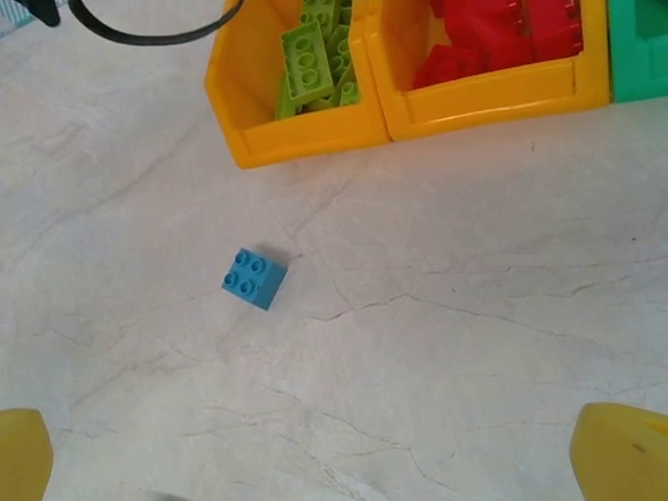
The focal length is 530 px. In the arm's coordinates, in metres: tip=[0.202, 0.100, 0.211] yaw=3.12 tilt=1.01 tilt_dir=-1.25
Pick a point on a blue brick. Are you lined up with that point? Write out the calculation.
Blue brick: at (255, 279)
Spot straight below the gripper: (509, 473)
Gap right in the image: about -0.139 m
Gap up in the image: about 0.122 m
Image right, in the arm's axes = (cos(yaw), sin(yaw)) = (cos(3.12), sin(3.12)) = (-1.000, 0.022)
Image up, in the arm's axes = (-sin(yaw), cos(yaw)) = (-0.022, -1.000)
Move = gap right * image right + gap up * image up = -0.139 * (-1.000, 0.022) + 0.122 * (-0.022, -1.000) = (0.136, -0.125) m
Goal = tip + move = (0.202, 0.100) + (0.136, -0.125) = (0.338, -0.025) m
Distance to move = sqrt(0.136^2 + (-0.125)^2) = 0.185 m
Lined up (within 0.02 m)? 0.185 >= 0.02, so no
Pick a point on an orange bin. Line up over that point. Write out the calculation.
Orange bin: at (245, 66)
Spot straight below the gripper: (509, 473)
Gap right in the image: about -0.129 m
Gap up in the image: about 0.278 m
Image right, in the arm's axes = (cos(yaw), sin(yaw)) = (cos(3.12), sin(3.12)) = (-1.000, 0.022)
Image up, in the arm's axes = (-sin(yaw), cos(yaw)) = (-0.022, -1.000)
Move = gap right * image right + gap up * image up = -0.129 * (-1.000, 0.022) + 0.278 * (-0.022, -1.000) = (0.123, -0.281) m
Goal = tip + move = (0.202, 0.100) + (0.123, -0.281) = (0.325, -0.181) m
Distance to move = sqrt(0.123^2 + (-0.281)^2) = 0.307 m
Lined up before the move (within 0.02 m)? 0.307 >= 0.02, so no
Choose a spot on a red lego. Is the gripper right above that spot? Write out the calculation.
Red lego: at (552, 6)
Spot straight below the gripper: (509, 473)
Gap right in the image: about 0.074 m
Gap up in the image: about 0.240 m
Image right, in the arm's axes = (cos(yaw), sin(yaw)) = (cos(3.12), sin(3.12)) = (-1.000, 0.022)
Image up, in the arm's axes = (-sin(yaw), cos(yaw)) = (-0.022, -1.000)
Move = gap right * image right + gap up * image up = 0.074 * (-1.000, 0.022) + 0.240 * (-0.022, -1.000) = (-0.079, -0.238) m
Goal = tip + move = (0.202, 0.100) + (-0.079, -0.238) = (0.123, -0.138) m
Distance to move = sqrt((-0.079)^2 + (-0.238)^2) = 0.251 m
Lined up (within 0.02 m)? 0.251 >= 0.02, so no
